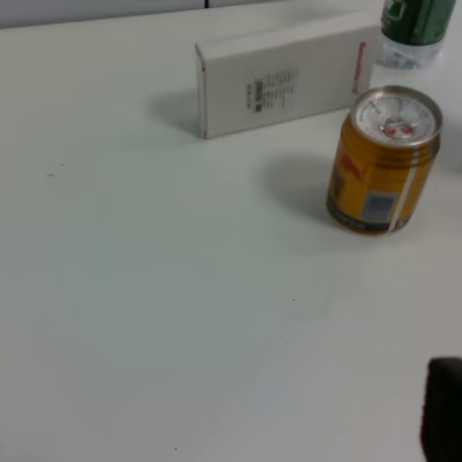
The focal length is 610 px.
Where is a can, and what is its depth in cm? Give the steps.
Position in the image: (383, 162)
Edge pixels: (353, 229), (410, 88)
Apparent size = √((410 − 353)² + (229 − 88)²) = 152 px
Real size ≈ 10.2 cm
Depth = focal length × real size / apparent size = 610 × 10.2 / 152 = 40.9 cm
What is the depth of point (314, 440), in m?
0.35
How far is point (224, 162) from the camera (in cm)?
49.3
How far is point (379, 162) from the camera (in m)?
0.39
